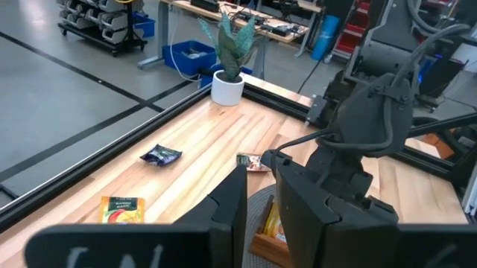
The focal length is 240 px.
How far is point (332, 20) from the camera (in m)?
3.913
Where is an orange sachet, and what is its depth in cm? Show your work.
Location: (121, 209)
Edge pixels: (99, 209), (144, 211)
Size in pixels = sqrt((144 - 99)^2 + (211 - 209)^2) = 45 px
Physical size ≈ 6.8 cm
Depth = focal length * physical size / size in pixels = 240 * 6.8 / 45 = 36.3 cm
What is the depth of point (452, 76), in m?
3.228
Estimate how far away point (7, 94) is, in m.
1.900
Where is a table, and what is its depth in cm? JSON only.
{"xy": [194, 141], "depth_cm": 56.9}
